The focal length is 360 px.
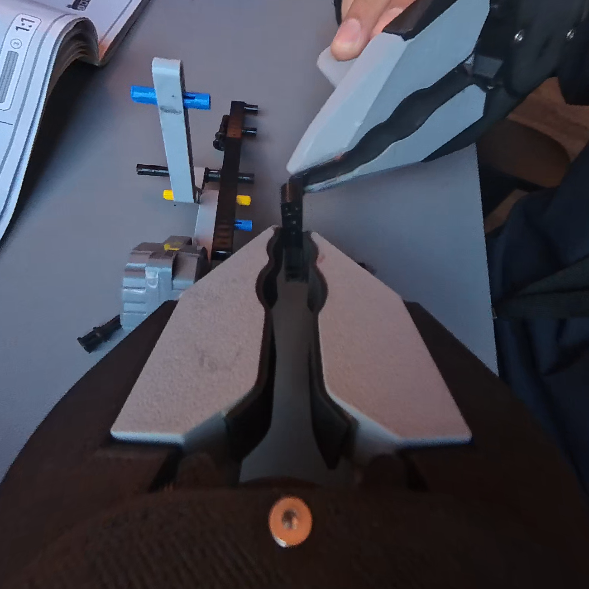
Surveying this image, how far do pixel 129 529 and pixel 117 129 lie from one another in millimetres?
195

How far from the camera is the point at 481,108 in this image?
6.80 inches

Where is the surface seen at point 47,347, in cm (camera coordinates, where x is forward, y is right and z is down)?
(14.4, -9.6, 2.0)

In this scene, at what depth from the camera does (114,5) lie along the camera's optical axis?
215 mm

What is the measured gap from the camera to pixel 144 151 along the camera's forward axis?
18.7 cm

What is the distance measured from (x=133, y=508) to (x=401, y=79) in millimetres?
157

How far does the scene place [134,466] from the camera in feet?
0.20

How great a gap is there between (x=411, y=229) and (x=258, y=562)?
0.20 m

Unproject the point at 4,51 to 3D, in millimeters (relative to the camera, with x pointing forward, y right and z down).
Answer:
(150, -126, -106)

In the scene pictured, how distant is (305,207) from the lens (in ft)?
0.66

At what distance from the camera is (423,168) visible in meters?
0.24

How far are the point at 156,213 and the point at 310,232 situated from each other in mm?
88

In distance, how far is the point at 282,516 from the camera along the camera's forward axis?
0.06 m

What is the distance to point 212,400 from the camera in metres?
0.07

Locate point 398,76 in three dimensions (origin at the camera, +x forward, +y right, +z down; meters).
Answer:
(0.137, 0.041, -0.086)

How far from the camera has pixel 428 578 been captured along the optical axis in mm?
48
